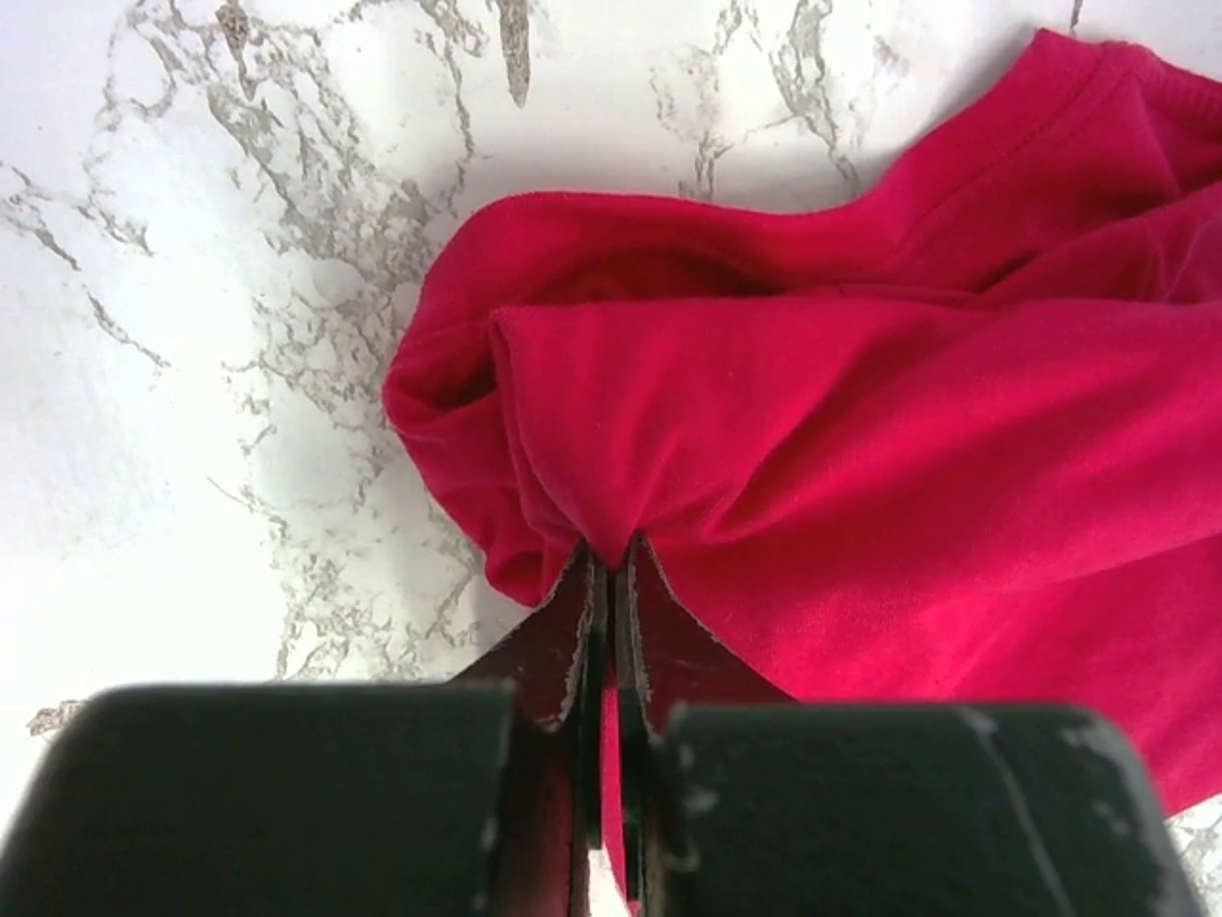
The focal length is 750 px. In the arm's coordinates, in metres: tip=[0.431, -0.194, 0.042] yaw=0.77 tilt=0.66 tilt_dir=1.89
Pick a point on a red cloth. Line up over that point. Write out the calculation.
Red cloth: at (905, 425)
Where the gripper would land: (574, 505)
Error right in the picture ~ 0.060 m
Error up in the picture ~ 0.024 m
Picture right, in the arm's axes = (cos(yaw), sin(yaw)) = (cos(0.77), sin(0.77)) = (0.718, 0.696)
Picture up, in the arm's axes = (-sin(yaw), cos(yaw)) = (-0.696, 0.718)
Move = error right * picture right + error up * picture up = 0.060 * (0.718, 0.696) + 0.024 * (-0.696, 0.718) = (0.026, 0.059) m
Goal = tip + move = (0.431, -0.194) + (0.026, 0.059) = (0.457, -0.135) m
Distance to move = sqrt(0.026**2 + 0.059**2) = 0.064 m
Lined up already (within 0.02 m)? 0.064 >= 0.02, so no
